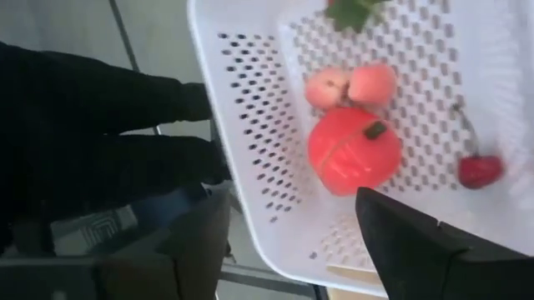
The distance from the fingertips to the cherry at (479, 170) is 133 millimeters.
